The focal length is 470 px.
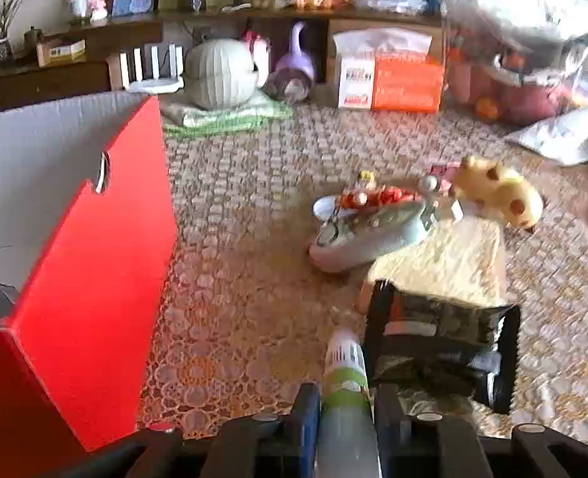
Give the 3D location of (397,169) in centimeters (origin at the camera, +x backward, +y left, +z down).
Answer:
(-43.3, -9.7, -6.7)

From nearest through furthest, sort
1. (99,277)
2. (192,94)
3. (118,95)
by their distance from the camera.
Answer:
(99,277) < (118,95) < (192,94)

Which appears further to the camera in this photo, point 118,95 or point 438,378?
point 118,95

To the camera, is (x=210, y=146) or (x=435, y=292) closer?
(x=435, y=292)

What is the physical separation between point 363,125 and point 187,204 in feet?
0.804

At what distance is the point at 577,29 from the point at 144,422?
62.9cm

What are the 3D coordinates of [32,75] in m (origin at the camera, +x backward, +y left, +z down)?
(-1.662, 1.105, -0.701)

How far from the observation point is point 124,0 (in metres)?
1.755

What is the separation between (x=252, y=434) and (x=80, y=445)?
0.089 meters

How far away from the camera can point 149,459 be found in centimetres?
7.9

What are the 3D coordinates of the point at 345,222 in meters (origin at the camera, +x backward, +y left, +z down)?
(-0.302, -0.033, -0.011)

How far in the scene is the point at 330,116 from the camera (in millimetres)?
550

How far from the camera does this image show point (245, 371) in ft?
0.765

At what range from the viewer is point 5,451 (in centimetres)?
13.9

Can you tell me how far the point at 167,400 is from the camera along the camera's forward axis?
8.56 inches

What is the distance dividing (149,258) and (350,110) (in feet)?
1.270

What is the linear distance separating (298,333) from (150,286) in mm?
89

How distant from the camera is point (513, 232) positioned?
1.122ft

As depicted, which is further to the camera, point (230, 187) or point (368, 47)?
point (368, 47)

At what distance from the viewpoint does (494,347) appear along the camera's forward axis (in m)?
0.204

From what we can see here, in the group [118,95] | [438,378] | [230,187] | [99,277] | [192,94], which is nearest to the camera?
[99,277]

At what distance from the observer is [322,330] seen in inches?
10.15
